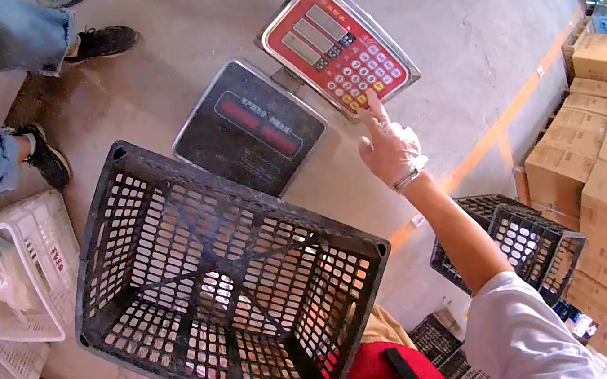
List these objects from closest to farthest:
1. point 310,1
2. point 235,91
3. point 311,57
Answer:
point 310,1 < point 311,57 < point 235,91

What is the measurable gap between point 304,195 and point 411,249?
58.2 cm

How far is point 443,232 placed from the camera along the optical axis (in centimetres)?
35.4

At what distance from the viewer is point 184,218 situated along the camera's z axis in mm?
616

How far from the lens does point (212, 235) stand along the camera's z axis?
0.637 m

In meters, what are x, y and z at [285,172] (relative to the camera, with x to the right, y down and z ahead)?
(-0.050, -0.046, 0.755)

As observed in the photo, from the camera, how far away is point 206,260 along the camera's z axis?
631 millimetres

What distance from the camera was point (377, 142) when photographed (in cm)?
41.9

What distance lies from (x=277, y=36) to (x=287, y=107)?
306 millimetres

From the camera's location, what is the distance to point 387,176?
0.415 meters

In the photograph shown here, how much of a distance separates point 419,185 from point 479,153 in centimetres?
101.0

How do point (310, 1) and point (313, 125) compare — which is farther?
point (313, 125)

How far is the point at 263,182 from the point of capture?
2.440 ft

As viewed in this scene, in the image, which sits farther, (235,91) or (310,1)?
(235,91)

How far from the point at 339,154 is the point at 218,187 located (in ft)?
1.384

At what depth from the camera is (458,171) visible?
1.102 m

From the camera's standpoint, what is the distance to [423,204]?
0.374 metres

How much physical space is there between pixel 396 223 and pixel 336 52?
84.1cm

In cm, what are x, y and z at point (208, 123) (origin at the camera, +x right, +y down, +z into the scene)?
(-24.5, -17.1, 66.9)

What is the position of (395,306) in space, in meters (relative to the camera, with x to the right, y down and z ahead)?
(0.449, 0.576, 1.229)

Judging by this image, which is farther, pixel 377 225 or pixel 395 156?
pixel 377 225

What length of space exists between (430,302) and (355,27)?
4.569ft

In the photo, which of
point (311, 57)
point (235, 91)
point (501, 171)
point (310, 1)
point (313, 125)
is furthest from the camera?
point (501, 171)
